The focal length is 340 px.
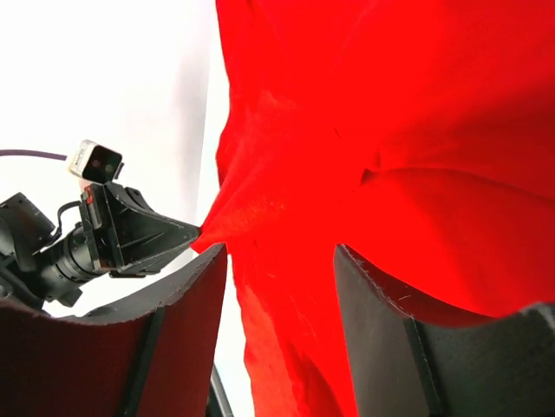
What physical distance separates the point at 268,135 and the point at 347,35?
124mm

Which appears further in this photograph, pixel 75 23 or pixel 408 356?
pixel 75 23

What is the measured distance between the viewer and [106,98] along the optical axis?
504mm

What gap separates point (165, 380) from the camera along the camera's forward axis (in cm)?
7.9

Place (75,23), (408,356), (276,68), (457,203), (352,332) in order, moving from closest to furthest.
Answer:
1. (408,356)
2. (352,332)
3. (457,203)
4. (276,68)
5. (75,23)

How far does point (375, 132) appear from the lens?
0.679 ft

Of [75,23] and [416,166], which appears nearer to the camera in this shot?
[416,166]

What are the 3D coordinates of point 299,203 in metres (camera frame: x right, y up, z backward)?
(0.034, 0.002, -0.281)

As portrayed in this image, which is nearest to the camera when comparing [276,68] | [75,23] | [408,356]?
[408,356]

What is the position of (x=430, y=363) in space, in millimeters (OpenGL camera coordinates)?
(34, -31, -61)

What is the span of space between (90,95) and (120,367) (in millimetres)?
523

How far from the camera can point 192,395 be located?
0.10 m

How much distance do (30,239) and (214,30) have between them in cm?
39.1

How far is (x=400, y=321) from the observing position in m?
0.07

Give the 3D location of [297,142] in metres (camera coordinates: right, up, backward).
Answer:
(0.032, 0.055, -0.279)

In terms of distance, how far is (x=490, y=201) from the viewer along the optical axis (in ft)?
0.50

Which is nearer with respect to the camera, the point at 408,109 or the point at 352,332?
the point at 352,332

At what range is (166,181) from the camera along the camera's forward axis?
0.62 meters

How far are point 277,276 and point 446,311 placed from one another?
0.863 ft

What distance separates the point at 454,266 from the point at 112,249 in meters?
0.32

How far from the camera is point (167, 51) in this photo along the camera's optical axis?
0.51m

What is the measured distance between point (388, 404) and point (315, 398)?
236 millimetres

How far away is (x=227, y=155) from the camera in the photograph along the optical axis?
1.386ft
